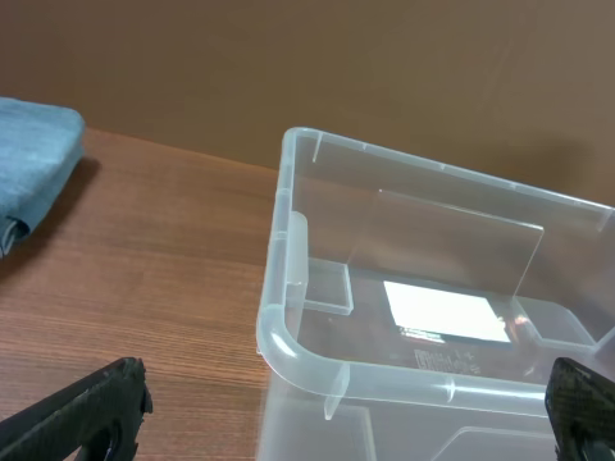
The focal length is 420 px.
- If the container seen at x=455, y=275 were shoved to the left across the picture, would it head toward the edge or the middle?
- the middle
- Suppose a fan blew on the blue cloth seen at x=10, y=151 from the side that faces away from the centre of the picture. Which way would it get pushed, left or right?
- right
